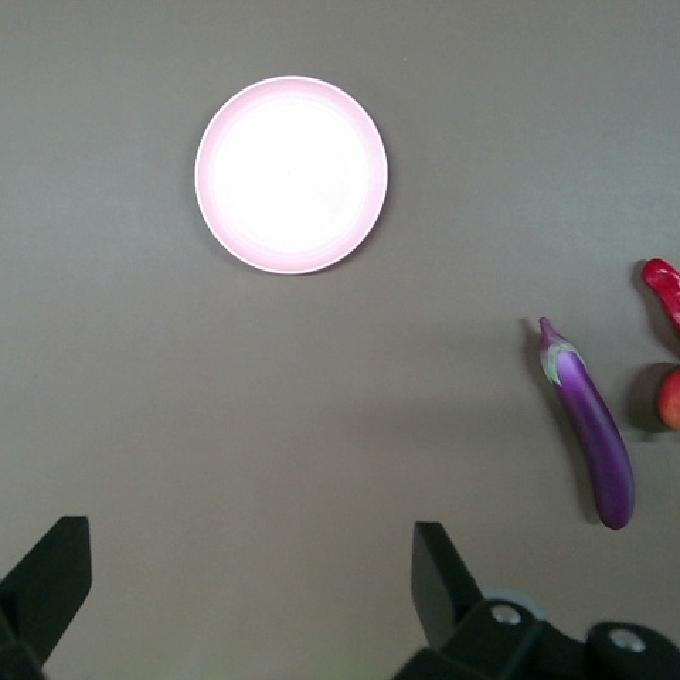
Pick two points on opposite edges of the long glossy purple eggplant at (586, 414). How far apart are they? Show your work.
Real span: about 22.6 cm
Edge pixels: (555, 330), (627, 521)
Apparent span = sqrt((627 - 555)^2 + (521 - 330)^2) = 204 px
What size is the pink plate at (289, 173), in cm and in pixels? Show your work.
Real span: about 19.5 cm
Edge pixels: (222, 244), (360, 106)
Apparent span = sqrt((360 - 222)^2 + (244 - 106)^2) = 195 px
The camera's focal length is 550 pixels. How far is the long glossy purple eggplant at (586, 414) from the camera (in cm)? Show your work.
Depth = focal length * real span / apparent span = 550 * 22.6 / 204 = 60.9 cm
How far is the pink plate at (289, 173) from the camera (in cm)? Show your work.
Depth = focal length * real span / apparent span = 550 * 19.5 / 195 = 55.0 cm
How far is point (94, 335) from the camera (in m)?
0.62
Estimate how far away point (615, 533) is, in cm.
61.9
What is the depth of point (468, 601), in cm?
11.4
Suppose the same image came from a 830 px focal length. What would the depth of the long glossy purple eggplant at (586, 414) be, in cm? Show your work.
Depth = focal length * real span / apparent span = 830 * 22.6 / 204 = 92.0 cm
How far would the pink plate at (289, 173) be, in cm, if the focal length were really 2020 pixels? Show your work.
Depth = focal length * real span / apparent span = 2020 * 19.5 / 195 = 202.0 cm
